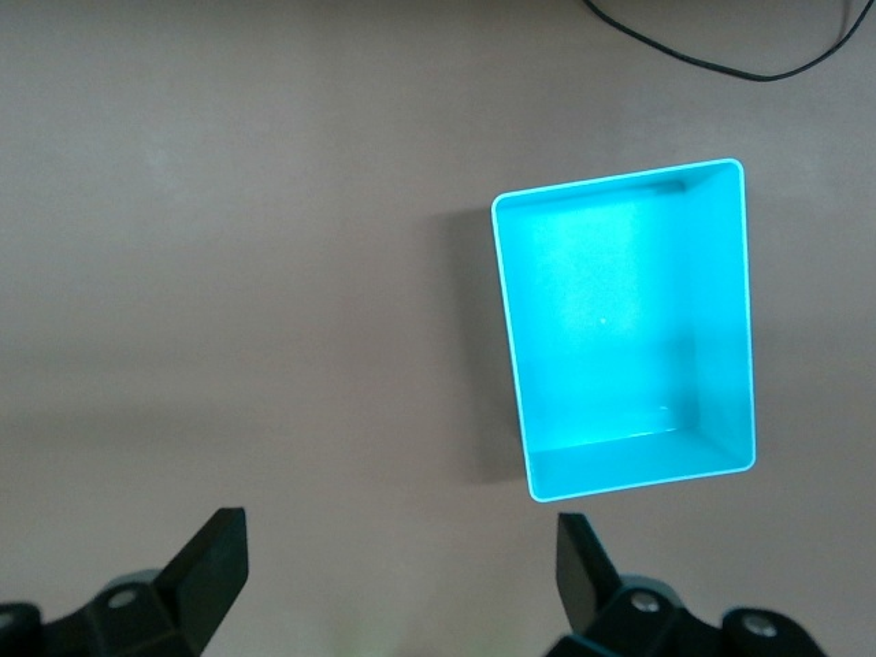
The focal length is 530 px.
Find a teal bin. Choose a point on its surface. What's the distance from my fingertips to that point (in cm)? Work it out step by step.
Where the fingertips would meet: pixel (406, 523), depth ≈ 16.4 cm
Teal bin: pixel (624, 267), depth ≈ 61.2 cm
Forward = object depth - fingertip depth = 61.2 - 16.4 = 44.8 cm
Right of the fingertips ≈ 22.3 cm
Down from the fingertips ≈ -13.3 cm
Distance = sqrt(forward^2 + right^2 + down^2) = sqrt(44.8^2 + 22.3^2 + (-13.3)^2) = 51.8 cm
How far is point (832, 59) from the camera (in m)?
0.58
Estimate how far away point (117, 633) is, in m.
0.10
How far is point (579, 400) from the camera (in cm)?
63.9
